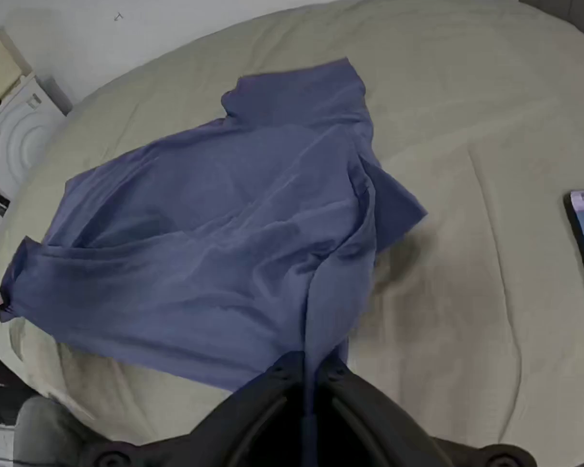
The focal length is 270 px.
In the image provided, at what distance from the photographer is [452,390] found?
0.151 metres

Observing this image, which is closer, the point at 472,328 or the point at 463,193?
the point at 472,328

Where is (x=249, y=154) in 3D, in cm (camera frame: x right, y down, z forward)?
(-4.7, -8.5, 28.6)

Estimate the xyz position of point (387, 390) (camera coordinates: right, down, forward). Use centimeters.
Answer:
(6.7, 11.3, 16.7)

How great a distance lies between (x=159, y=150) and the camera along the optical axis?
36.3 cm

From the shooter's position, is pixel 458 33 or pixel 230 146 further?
pixel 458 33

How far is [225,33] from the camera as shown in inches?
29.03

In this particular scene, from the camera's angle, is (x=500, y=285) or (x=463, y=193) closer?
(x=500, y=285)

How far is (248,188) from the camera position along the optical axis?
0.265 m

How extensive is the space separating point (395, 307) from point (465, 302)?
0.057 m

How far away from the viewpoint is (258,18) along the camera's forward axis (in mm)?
767

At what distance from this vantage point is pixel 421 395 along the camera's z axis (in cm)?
15.7

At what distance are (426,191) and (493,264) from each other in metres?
0.092

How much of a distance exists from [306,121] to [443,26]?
42.9 centimetres

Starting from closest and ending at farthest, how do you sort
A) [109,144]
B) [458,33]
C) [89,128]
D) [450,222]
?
[450,222] < [458,33] < [109,144] < [89,128]

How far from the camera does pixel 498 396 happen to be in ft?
0.446

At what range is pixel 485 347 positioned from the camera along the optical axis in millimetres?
157

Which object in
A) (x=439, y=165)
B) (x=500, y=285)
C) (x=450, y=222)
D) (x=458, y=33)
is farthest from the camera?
(x=458, y=33)

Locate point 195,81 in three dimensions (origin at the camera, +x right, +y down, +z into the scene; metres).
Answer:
(-0.221, -0.337, 0.529)

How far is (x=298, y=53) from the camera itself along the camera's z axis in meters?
0.456

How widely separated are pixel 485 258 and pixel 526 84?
1.010 feet

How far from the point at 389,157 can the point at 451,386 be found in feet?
0.724

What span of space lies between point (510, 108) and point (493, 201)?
16.1 cm
